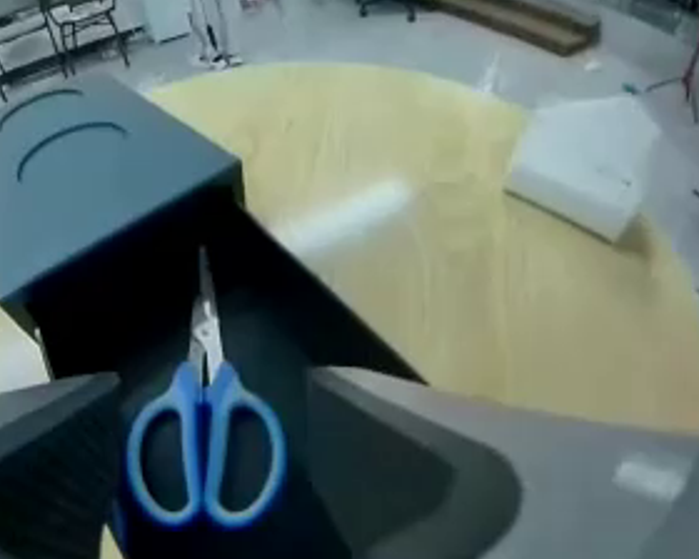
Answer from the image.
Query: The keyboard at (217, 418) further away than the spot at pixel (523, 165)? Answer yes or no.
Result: I can't answer that: there isn't a keyboard in the photo.
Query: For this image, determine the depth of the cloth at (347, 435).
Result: I can't tell, because I don't see any cloth.
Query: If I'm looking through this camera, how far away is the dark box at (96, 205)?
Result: About 7.1 inches.
